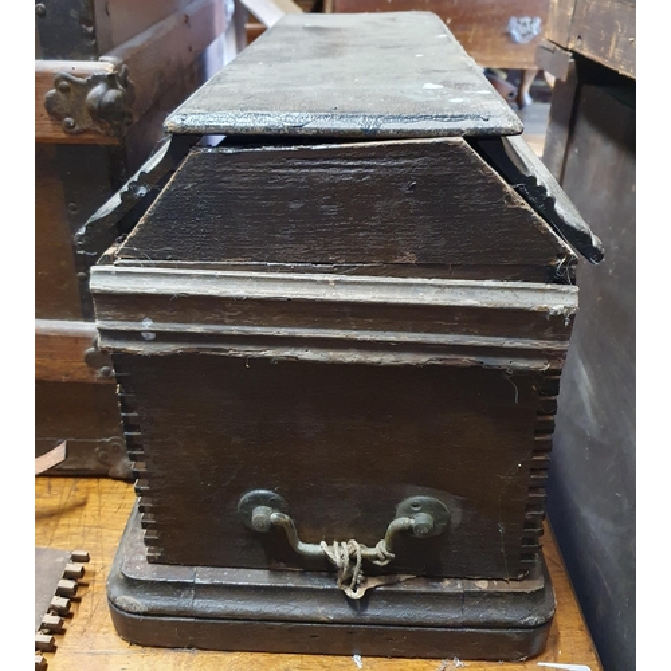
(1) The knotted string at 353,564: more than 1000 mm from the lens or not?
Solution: Nope
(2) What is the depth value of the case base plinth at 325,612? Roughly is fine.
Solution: 593 mm
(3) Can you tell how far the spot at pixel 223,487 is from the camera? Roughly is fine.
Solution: 580 mm
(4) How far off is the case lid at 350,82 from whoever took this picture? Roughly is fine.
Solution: 569 mm
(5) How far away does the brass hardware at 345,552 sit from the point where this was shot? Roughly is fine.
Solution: 577 mm
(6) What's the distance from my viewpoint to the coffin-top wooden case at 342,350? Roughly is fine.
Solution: 527 mm
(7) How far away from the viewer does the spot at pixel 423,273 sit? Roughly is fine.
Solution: 520 mm
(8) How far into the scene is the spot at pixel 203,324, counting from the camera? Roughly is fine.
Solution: 526 mm
